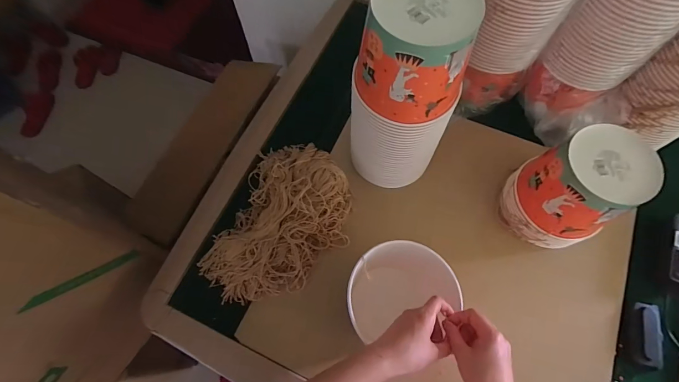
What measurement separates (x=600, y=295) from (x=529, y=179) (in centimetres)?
25.2

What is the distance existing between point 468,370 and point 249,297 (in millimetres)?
379

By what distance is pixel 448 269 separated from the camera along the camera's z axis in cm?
50.4

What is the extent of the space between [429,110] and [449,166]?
40.3cm

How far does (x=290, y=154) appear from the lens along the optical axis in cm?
70.5

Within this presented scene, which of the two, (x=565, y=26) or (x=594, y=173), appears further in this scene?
(x=565, y=26)

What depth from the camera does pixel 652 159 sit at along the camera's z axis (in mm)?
500

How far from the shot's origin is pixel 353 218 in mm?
789

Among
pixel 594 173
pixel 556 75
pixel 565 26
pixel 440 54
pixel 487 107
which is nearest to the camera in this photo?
pixel 440 54

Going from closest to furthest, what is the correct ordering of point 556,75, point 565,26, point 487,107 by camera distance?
point 565,26
point 556,75
point 487,107

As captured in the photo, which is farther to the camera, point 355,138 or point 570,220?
point 355,138

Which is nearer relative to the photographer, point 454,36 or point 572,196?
point 454,36

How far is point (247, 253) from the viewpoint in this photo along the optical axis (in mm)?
609

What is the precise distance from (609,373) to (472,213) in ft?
1.284

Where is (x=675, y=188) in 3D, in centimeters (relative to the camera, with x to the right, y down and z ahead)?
(67.2, -0.5, 69.3)

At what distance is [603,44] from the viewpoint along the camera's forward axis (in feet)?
1.819

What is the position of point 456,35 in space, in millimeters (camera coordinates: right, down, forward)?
(132, -175, 389)

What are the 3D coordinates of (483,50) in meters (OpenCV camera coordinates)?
(0.258, -0.252, 0.620)

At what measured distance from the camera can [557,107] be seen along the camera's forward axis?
0.696 meters

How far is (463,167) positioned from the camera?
2.766ft

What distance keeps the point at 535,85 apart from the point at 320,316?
65.1 cm

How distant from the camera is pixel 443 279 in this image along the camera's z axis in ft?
1.659

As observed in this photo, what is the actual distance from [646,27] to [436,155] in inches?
16.68
